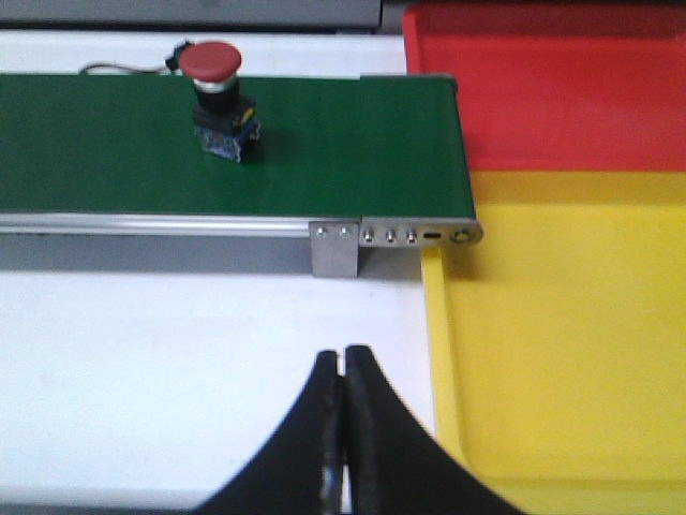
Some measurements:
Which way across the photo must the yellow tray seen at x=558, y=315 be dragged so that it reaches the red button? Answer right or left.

left

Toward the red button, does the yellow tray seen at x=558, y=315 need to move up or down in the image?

up

